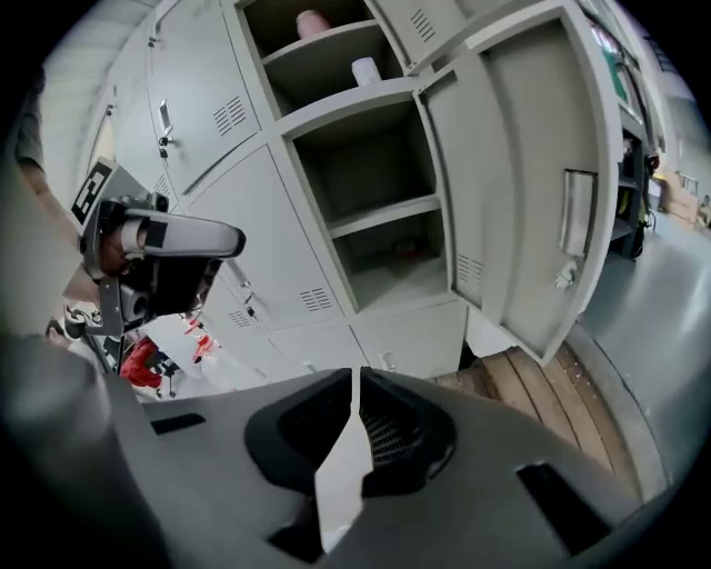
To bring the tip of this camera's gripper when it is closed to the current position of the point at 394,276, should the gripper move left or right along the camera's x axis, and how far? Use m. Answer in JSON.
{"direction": "right", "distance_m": 0.128}

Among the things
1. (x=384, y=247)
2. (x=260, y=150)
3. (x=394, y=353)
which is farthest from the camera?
(x=384, y=247)

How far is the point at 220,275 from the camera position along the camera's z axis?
1.275 ft

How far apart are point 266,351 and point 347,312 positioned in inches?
15.09

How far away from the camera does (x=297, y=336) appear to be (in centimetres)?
49.5

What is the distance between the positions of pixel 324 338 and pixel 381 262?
0.342 m

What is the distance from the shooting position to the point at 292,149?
25.4cm

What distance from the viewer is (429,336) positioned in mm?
470

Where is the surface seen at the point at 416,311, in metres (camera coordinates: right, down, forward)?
(0.155, 0.070, 0.422)

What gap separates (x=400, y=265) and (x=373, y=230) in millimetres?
198

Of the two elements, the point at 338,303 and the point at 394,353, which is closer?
the point at 338,303

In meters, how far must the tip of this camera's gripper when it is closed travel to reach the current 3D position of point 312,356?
0.506

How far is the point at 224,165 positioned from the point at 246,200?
91 mm

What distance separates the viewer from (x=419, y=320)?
0.437m

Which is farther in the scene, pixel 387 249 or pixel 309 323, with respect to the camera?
pixel 387 249

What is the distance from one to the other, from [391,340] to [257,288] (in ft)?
1.339

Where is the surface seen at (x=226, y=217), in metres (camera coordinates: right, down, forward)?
(-0.294, -0.152, 0.306)

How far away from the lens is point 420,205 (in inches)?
13.16

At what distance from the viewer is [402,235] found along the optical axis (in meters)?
0.669

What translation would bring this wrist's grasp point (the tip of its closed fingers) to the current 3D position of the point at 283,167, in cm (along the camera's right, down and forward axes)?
(-12.6, -26.8, 14.9)

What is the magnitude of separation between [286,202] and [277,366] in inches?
24.27

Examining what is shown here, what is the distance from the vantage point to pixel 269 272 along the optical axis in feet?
1.243

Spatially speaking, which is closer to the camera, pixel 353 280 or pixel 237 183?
pixel 237 183

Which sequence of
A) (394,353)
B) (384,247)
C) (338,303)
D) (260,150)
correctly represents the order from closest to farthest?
(260,150), (338,303), (394,353), (384,247)

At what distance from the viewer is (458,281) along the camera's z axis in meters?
0.354

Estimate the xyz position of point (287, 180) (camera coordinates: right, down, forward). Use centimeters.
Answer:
(-12.9, -19.3, 26.9)

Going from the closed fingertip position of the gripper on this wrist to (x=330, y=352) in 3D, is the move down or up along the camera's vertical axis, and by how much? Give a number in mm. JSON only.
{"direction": "down", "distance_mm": 172}
